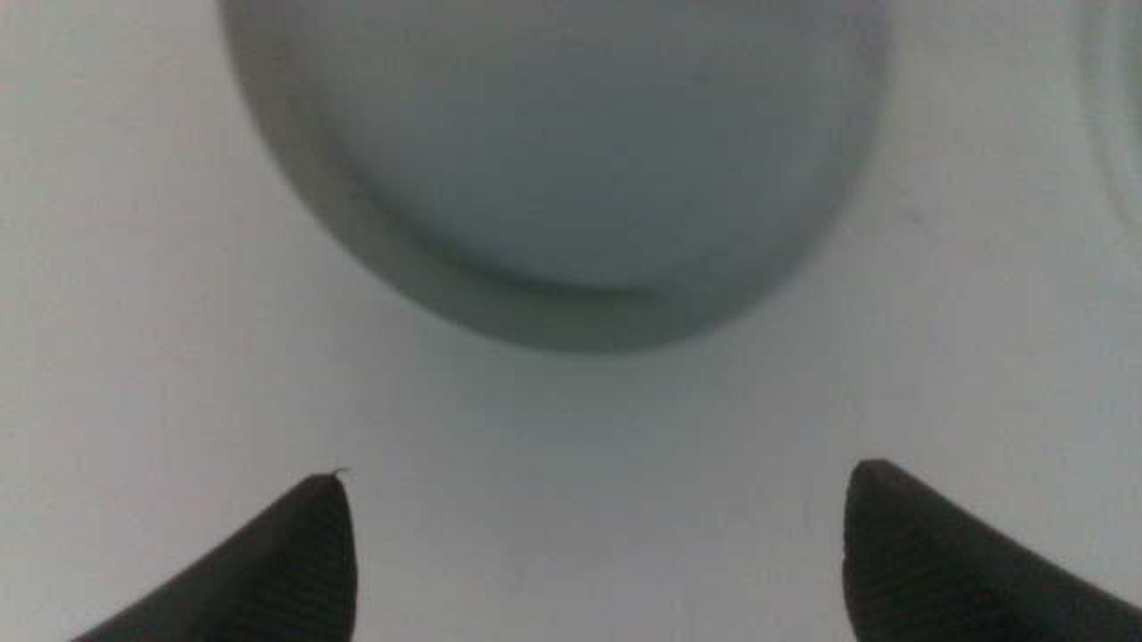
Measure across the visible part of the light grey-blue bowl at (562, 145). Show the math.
True size ~ 17.9 cm
Edges: (286, 176), (857, 176)
Size in pixels = 857 - 286 = 571 px
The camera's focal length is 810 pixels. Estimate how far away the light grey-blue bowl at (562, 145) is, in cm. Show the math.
Distance = focal length * true size / size in pixels = 810 * 17.9 / 571 = 25.4 cm
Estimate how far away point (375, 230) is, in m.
0.224
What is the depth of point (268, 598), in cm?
9.0
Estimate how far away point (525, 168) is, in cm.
23.7
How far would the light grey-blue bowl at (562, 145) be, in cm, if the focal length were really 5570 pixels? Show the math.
Distance = focal length * true size / size in pixels = 5570 * 17.9 / 571 = 174.6 cm
